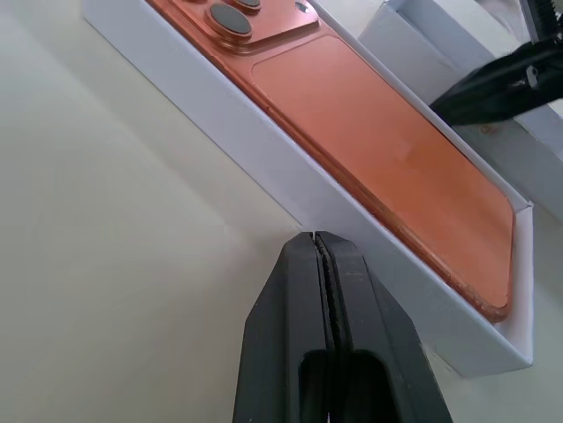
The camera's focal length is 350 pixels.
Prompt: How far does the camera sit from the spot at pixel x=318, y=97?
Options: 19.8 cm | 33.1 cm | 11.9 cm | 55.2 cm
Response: 11.9 cm

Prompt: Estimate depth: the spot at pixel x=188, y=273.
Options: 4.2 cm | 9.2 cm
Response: 9.2 cm

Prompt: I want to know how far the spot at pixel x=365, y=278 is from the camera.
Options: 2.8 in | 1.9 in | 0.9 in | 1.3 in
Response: 2.8 in

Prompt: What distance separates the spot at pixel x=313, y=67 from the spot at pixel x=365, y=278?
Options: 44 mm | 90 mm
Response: 90 mm

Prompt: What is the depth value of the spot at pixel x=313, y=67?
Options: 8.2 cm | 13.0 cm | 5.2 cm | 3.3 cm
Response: 13.0 cm

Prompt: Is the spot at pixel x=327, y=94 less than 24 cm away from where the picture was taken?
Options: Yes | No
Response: Yes

